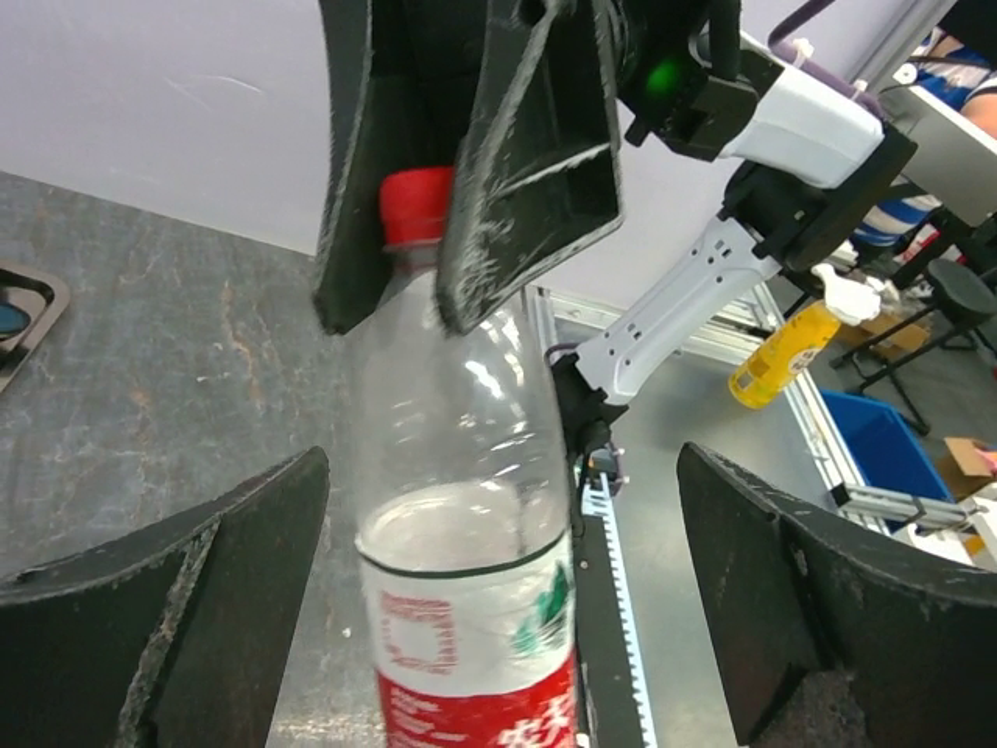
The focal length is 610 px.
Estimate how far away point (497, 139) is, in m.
0.14
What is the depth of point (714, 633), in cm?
12.2
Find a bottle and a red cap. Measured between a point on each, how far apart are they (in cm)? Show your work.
Bottle: pixel (849, 303), depth ≈ 78.8 cm
Red cap: pixel (416, 194), depth ≈ 15.8 cm
Offset across the image ≈ 47.1 cm
Depth offset = 78.8 - 15.8 = 63.0 cm
Straight-line distance = √(offset across the image² + depth offset²) = √(47.1² + 63.0²) = 78.7 cm
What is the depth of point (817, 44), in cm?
67.8
